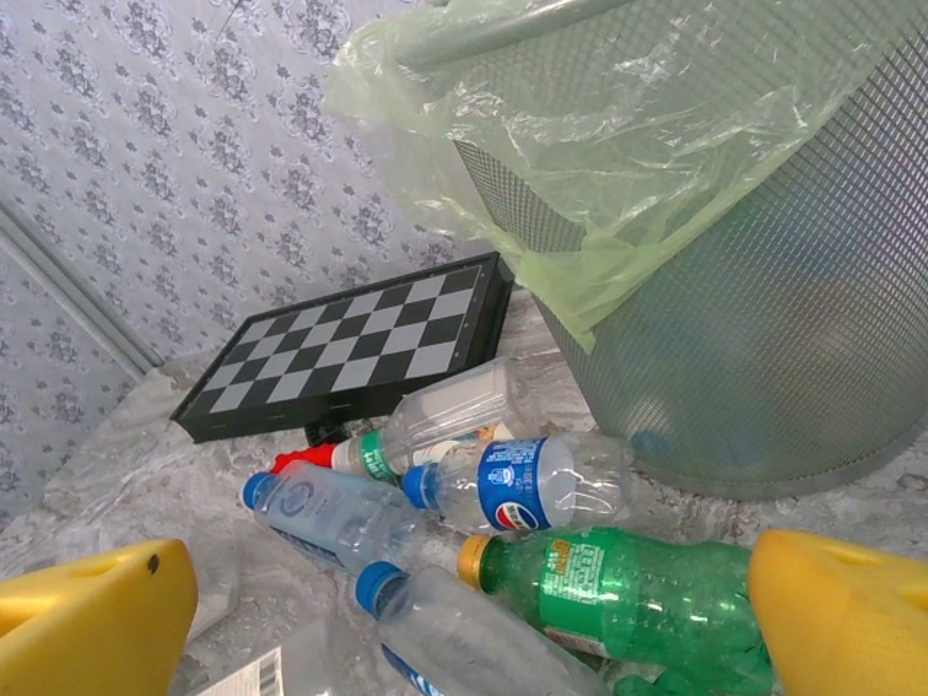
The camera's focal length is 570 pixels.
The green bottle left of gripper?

no

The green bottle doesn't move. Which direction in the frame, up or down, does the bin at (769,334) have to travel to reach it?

down

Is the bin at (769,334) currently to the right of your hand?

yes

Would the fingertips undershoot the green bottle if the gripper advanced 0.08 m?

yes

